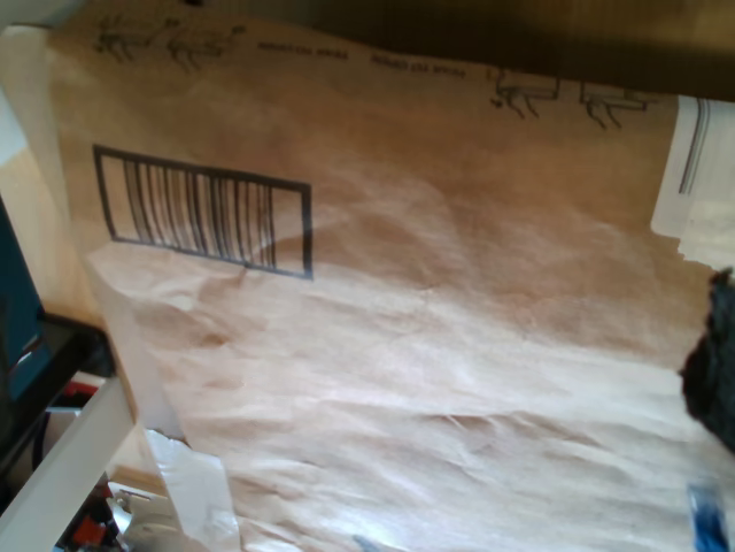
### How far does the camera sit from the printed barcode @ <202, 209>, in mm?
227 millimeters.

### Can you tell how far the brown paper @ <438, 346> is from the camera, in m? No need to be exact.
0.25 meters.

